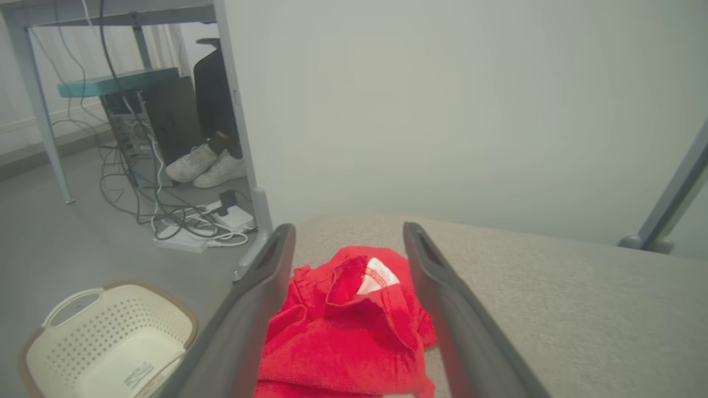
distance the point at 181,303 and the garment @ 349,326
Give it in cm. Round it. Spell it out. fifty-two centimetres
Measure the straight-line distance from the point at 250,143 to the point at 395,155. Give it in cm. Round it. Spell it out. thirty-nine centimetres
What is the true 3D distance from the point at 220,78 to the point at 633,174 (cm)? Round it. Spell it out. one hundred fifty-one centimetres
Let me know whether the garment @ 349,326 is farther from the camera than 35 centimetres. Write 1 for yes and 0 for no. 0
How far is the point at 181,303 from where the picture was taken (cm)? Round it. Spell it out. fifty-six centimetres
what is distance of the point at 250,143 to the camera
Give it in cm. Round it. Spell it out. seventy-three centimetres
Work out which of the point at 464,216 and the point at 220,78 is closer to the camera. the point at 464,216
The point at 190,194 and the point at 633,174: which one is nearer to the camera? the point at 633,174
